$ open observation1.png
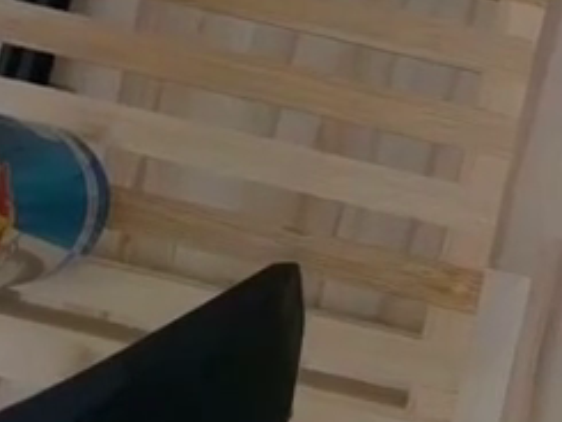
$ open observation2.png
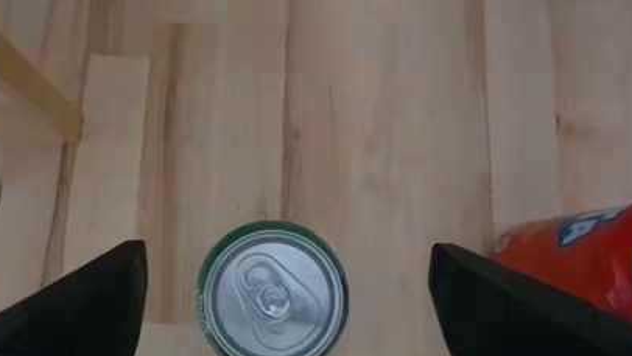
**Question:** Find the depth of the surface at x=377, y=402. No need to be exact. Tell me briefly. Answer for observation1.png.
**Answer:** Close to 0.25 m.

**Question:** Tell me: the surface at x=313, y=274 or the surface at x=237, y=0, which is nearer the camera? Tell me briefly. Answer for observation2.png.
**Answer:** It's the surface at x=313, y=274.

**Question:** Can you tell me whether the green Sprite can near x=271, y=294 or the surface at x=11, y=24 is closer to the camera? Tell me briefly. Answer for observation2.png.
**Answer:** The green Sprite can near x=271, y=294, by the look of it.

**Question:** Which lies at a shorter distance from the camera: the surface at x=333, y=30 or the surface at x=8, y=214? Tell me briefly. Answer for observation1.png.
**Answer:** The surface at x=8, y=214 is closer to the camera.

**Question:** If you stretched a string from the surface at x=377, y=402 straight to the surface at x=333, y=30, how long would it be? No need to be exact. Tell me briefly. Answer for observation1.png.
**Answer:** roughly 0.13 m

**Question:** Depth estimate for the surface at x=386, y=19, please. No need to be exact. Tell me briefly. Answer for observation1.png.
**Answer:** I'd estimate 0.25 m.

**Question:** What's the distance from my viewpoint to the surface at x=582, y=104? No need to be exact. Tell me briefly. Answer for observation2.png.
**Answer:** It's roughly 0.37 m from the lens.

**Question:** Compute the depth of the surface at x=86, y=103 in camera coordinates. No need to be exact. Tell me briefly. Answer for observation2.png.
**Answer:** 0.32 m.

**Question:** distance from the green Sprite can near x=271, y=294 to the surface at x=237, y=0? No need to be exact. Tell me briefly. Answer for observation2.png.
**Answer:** Close to 0.23 m.

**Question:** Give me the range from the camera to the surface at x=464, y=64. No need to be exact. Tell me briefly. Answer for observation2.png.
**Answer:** The depth is 0.36 m.

